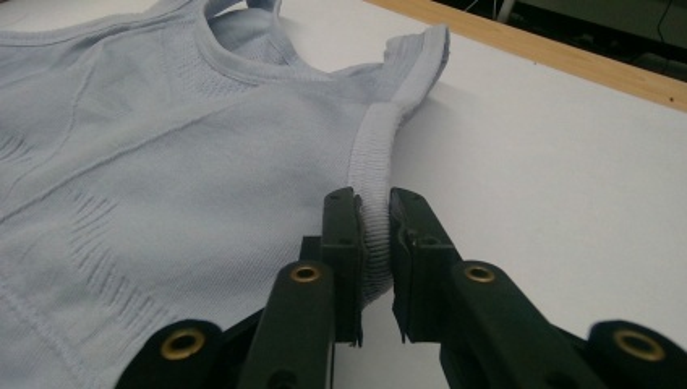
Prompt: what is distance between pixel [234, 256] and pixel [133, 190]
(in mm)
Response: 66 mm

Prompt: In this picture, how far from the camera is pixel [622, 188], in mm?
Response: 215 mm

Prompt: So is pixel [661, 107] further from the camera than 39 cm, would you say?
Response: Nope

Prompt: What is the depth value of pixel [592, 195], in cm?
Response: 21.1 cm

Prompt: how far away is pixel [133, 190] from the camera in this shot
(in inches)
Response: 6.3 in

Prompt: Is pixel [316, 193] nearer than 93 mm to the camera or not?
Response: Nope

